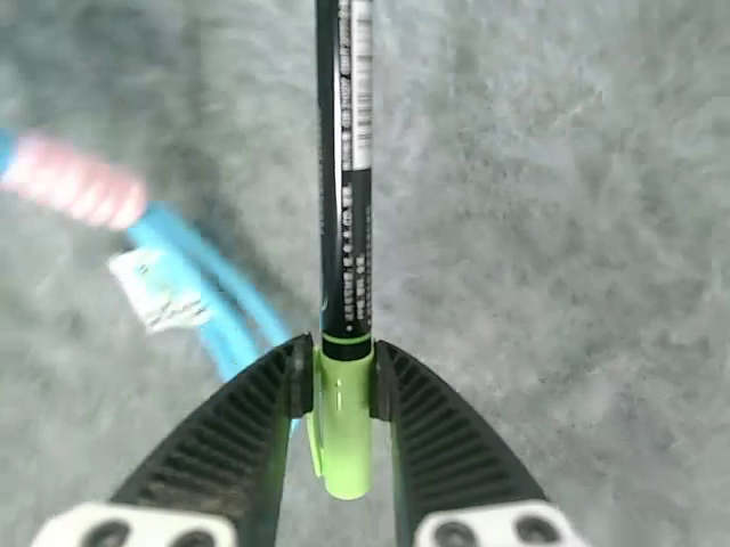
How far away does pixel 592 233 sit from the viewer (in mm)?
178

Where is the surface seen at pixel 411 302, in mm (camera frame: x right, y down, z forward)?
(13, 10, 181)

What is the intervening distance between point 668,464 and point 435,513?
16.1cm

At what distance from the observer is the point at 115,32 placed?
0.157 m

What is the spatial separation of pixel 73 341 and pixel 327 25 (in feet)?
0.459

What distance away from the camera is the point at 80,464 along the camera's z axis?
188 mm

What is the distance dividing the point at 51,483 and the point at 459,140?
0.192 metres

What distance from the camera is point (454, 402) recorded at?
0.108 m

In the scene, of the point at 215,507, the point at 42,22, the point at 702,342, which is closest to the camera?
the point at 215,507

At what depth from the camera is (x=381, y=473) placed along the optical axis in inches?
7.67

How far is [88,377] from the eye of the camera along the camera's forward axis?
0.181 metres

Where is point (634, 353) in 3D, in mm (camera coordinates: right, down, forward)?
(95, 29, 189)

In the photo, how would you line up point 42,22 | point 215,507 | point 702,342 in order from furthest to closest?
1. point 702,342
2. point 42,22
3. point 215,507

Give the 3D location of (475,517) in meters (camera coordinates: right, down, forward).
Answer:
(0.015, 0.036, 0.076)

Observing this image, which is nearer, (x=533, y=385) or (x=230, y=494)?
(x=230, y=494)

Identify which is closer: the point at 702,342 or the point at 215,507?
the point at 215,507

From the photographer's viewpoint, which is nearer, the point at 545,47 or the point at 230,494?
the point at 230,494

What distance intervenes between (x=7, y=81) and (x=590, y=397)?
223 millimetres

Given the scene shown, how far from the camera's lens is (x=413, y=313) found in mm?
182

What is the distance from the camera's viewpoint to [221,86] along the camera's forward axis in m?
0.162

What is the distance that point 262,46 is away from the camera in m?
0.160

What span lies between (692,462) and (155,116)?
0.231 meters

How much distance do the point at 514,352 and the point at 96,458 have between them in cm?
15.7
